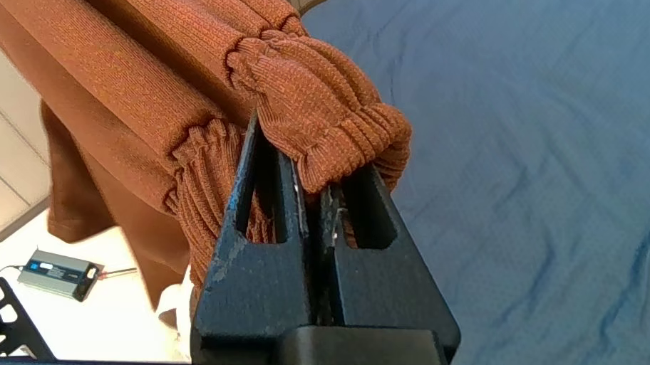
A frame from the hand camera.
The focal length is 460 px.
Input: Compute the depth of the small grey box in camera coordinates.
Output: 1.3 metres
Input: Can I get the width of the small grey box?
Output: 0.1 metres
